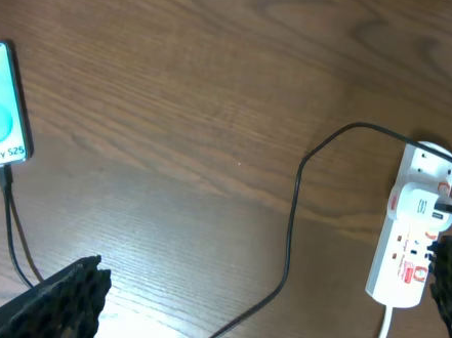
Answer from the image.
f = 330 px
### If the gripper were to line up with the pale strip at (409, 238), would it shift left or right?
With respect to the fingers, the pale strip at (409, 238) is located on the right.

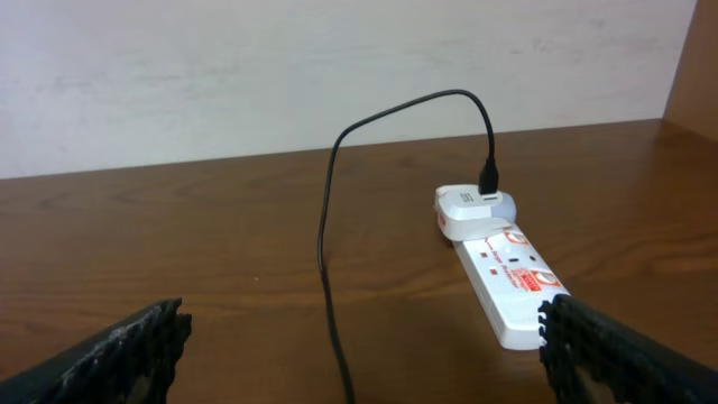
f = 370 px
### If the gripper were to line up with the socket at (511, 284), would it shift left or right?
With respect to the fingers, the socket at (511, 284) is located on the right.

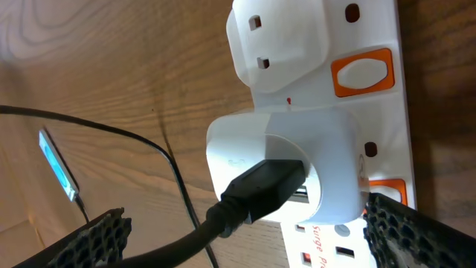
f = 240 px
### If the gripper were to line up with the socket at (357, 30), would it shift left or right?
With respect to the fingers, the socket at (357, 30) is located on the right.

